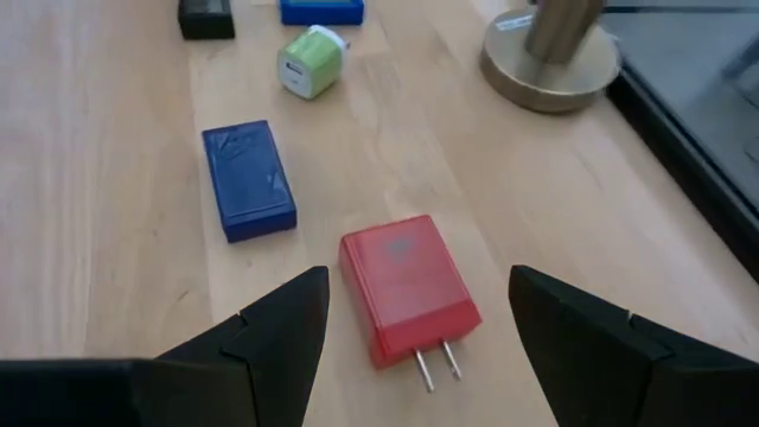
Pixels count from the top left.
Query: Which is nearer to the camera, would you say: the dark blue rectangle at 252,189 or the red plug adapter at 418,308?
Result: red plug adapter
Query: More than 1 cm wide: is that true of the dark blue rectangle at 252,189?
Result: Yes
